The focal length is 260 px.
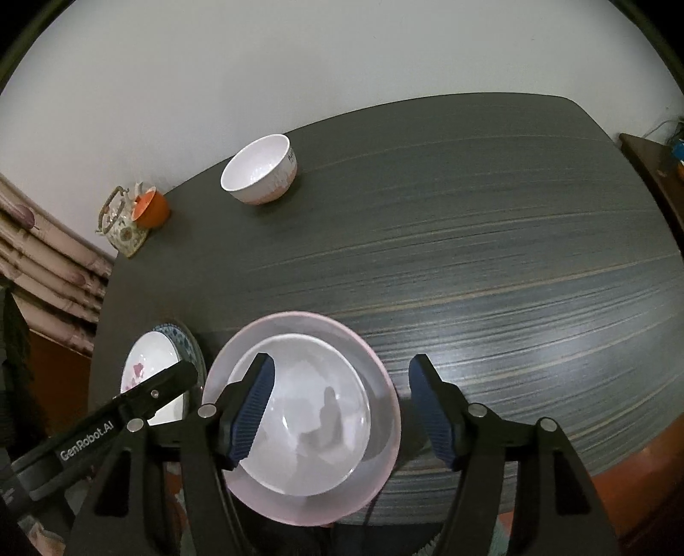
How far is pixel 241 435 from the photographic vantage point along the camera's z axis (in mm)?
70

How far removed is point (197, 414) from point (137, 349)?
33.1 cm

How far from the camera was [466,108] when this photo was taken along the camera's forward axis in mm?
328

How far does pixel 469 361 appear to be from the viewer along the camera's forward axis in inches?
7.88

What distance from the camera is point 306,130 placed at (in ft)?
1.385

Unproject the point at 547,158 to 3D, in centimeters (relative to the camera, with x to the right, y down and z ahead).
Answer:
(28.4, -18.1, 24.6)

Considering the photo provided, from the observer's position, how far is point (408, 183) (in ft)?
0.973

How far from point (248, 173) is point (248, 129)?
0.154 metres

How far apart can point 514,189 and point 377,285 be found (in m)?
0.205

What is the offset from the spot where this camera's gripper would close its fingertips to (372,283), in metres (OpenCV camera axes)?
(0.030, -0.043, 0.129)

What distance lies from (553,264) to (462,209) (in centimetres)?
11.6

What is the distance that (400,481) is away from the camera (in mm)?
176

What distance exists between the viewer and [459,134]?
1.004 feet

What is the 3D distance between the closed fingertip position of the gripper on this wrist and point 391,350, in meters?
0.106

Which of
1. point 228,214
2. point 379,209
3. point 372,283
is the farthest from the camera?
point 228,214

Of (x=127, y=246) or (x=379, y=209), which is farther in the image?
(x=127, y=246)

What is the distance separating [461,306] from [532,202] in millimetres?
162

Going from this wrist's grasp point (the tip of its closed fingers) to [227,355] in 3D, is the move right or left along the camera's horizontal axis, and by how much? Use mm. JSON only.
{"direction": "left", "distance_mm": 78}

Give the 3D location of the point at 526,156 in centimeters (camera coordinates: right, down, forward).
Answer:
(25.1, -18.2, 25.8)

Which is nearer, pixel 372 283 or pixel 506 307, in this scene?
pixel 506 307

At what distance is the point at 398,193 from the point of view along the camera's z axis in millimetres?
294

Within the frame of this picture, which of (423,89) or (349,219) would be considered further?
(423,89)

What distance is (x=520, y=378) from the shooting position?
7.02 inches

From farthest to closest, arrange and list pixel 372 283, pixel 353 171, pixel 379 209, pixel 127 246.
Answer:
pixel 127 246 > pixel 353 171 > pixel 379 209 > pixel 372 283

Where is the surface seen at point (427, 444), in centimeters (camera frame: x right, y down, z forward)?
(7.1, 12.8, 18.4)

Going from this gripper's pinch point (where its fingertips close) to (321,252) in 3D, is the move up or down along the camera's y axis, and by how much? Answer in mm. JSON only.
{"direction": "up", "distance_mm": 79}

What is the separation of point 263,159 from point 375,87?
236 millimetres
